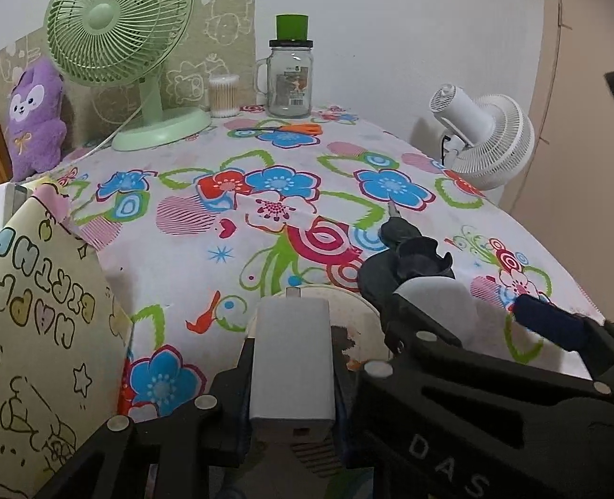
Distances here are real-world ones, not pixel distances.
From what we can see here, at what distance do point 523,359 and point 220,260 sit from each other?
8.16 inches

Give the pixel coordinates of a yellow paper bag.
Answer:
(2, 344)

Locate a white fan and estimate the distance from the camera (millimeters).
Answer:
[483, 138], 582 millimeters

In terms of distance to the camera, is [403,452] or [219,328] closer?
[403,452]

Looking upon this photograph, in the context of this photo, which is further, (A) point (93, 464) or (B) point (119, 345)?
(B) point (119, 345)

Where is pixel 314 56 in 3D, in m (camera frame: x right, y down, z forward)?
(0.022, -0.414, 0.525)

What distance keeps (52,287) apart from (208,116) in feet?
1.477

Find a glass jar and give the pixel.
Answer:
[289,80]

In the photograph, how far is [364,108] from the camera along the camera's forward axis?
2.125 ft

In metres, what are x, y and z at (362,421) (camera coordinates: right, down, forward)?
(0.015, 0.043, 0.063)

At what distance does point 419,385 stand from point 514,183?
1.286 meters

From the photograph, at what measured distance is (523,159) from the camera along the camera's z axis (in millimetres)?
513

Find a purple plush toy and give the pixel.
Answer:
(34, 116)

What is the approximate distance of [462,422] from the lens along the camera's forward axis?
46 millimetres

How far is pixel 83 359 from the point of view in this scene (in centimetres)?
8.0

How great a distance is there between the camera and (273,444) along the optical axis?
10.1 cm

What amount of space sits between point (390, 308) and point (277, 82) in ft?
1.418

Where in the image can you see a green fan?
(120, 22)

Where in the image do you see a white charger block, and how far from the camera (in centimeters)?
(293,367), 8.3 centimeters

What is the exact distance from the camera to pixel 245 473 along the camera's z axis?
8.9 centimetres

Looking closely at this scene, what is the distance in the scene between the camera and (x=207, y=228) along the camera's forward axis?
20.9 centimetres

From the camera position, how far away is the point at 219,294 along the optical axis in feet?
0.532

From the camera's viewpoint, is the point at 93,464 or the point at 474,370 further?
the point at 474,370
